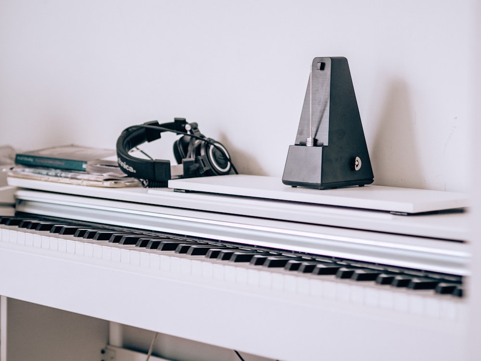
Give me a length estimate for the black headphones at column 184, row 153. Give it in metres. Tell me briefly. It comes to about 0.20 meters.
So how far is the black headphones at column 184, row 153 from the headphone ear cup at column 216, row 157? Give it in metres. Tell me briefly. They're about 0.07 meters apart.
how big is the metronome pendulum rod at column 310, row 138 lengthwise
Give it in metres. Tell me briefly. It comes to about 0.12 meters.
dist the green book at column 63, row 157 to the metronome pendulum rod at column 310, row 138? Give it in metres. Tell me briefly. Estimated: 0.52 meters.
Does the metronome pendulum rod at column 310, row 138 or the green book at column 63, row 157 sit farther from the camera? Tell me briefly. Farther: the green book
